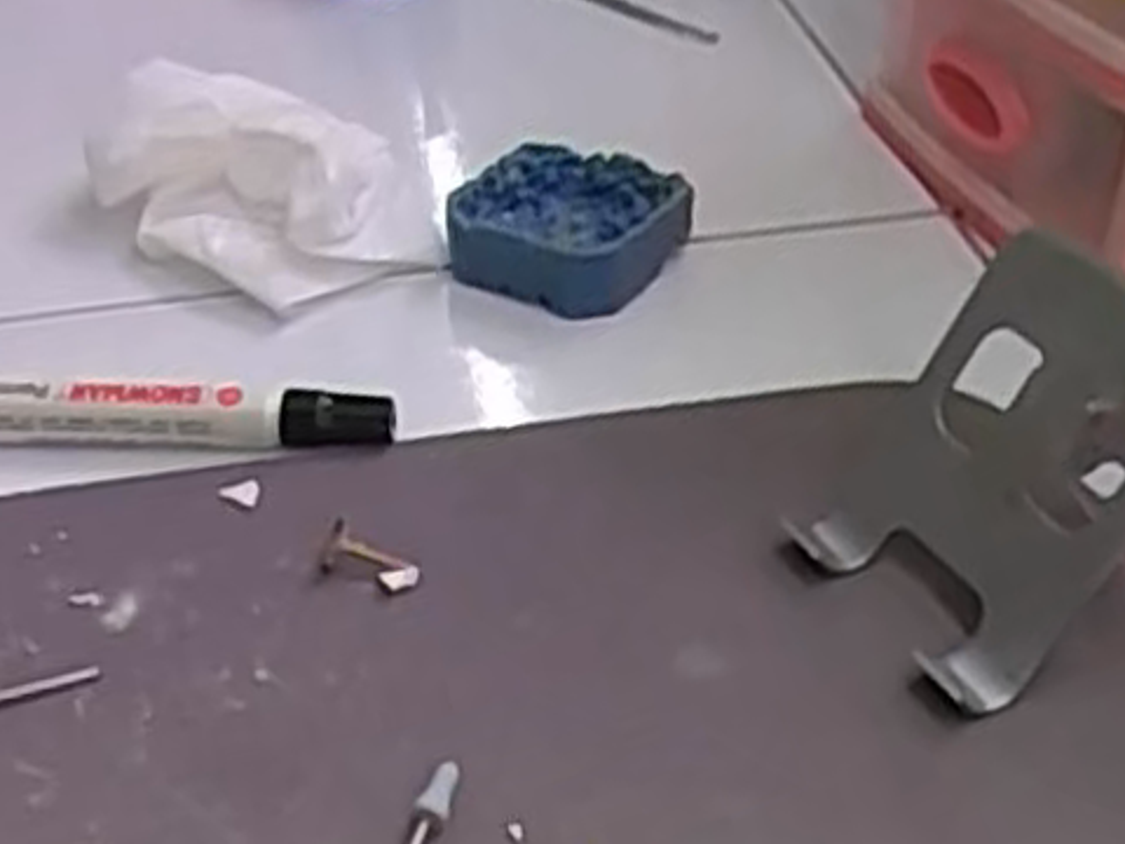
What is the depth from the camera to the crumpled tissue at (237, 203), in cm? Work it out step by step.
Edges: (106, 121), (431, 264)
Physical size parallel to the image plane ≈ 10.3 cm
Apparent size = sqrt((431 - 106)^2 + (264 - 121)^2) = 355 px
Focal length ≈ 1630 px
Distance = focal length * physical size / apparent size = 1630 * 10.3 / 355 = 47.3 cm
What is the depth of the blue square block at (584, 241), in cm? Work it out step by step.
Edges: (445, 226), (692, 226)
Physical size parallel to the image plane ≈ 6.8 cm
Apparent size = 692 - 445 = 247 px
Distance = focal length * physical size / apparent size = 1630 * 6.8 / 247 = 44.9 cm
